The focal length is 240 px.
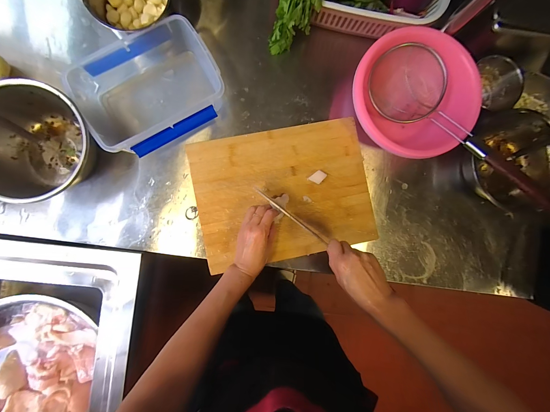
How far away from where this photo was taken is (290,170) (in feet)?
1.713

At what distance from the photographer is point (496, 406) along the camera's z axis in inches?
10.66

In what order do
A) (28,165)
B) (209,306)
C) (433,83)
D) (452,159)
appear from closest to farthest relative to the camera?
(209,306), (28,165), (433,83), (452,159)

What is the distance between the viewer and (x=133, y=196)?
1.893ft

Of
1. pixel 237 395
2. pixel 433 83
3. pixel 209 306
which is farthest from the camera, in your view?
pixel 433 83

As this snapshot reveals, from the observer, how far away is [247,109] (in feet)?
1.775

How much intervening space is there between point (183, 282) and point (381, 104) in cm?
111.0

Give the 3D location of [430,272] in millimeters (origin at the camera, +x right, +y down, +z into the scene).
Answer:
(360, 153, 558)

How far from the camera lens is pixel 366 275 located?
14.96 inches

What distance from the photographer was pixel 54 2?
49.3cm

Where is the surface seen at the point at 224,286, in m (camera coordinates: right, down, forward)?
(-0.087, 0.138, 0.412)

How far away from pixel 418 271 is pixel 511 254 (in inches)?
9.31

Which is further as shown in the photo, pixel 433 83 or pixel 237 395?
pixel 433 83

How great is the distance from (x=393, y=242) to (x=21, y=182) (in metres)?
0.775

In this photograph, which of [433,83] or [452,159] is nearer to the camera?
[433,83]

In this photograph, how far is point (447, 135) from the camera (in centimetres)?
50.4

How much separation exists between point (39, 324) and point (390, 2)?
3.478ft

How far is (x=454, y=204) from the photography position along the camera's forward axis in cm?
57.1

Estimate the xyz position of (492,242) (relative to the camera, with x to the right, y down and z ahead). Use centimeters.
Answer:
(51.7, 8.7, 57.6)

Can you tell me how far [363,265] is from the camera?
0.386 m

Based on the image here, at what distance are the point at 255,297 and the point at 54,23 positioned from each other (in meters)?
1.238

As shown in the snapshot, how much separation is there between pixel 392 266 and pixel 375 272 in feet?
0.664

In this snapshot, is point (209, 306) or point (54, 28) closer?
point (209, 306)
